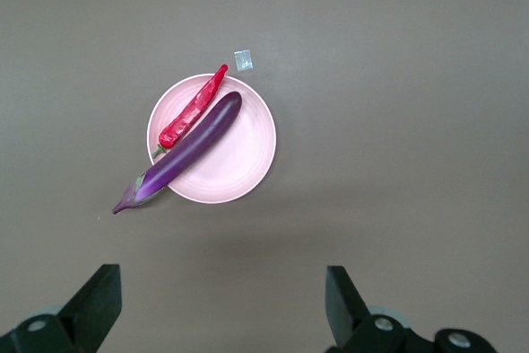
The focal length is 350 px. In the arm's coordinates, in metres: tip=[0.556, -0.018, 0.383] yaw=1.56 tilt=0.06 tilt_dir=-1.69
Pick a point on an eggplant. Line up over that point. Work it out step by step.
Eggplant: at (212, 127)
Where the gripper would land: (254, 161)
Gap right in the picture: about -0.057 m
Gap up in the picture: about 0.054 m
Picture right, in the arm's axes = (cos(yaw), sin(yaw)) = (cos(1.56), sin(1.56)) = (0.011, 1.000)
Picture up, in the arm's axes = (-sin(yaw), cos(yaw)) = (-1.000, 0.011)
Move = gap right * picture right + gap up * picture up = -0.057 * (0.011, 1.000) + 0.054 * (-1.000, 0.011) = (-0.055, -0.056) m
Goal = tip + move = (0.556, -0.018) + (-0.055, -0.056) = (0.501, -0.074) m
Length of the move = sqrt((-0.055)^2 + (-0.056)^2) = 0.078 m
Lined up before moving (within 0.02 m)? 0.078 >= 0.02, so no
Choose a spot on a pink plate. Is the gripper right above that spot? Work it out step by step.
Pink plate: at (237, 163)
Where the gripper would land: (254, 161)
Gap right in the picture: about -0.027 m
Gap up in the picture: about -0.003 m
Picture right, in the arm's axes = (cos(yaw), sin(yaw)) = (cos(1.56), sin(1.56)) = (0.011, 1.000)
Picture up, in the arm's axes = (-sin(yaw), cos(yaw)) = (-1.000, 0.011)
Move = gap right * picture right + gap up * picture up = -0.027 * (0.011, 1.000) + (-0.003) * (-1.000, 0.011) = (0.003, -0.027) m
Goal = tip + move = (0.556, -0.018) + (0.003, -0.027) = (0.559, -0.045) m
Length of the move = sqrt(0.003^2 + (-0.027)^2) = 0.027 m
Lined up (within 0.02 m)? 0.027 >= 0.02, so no
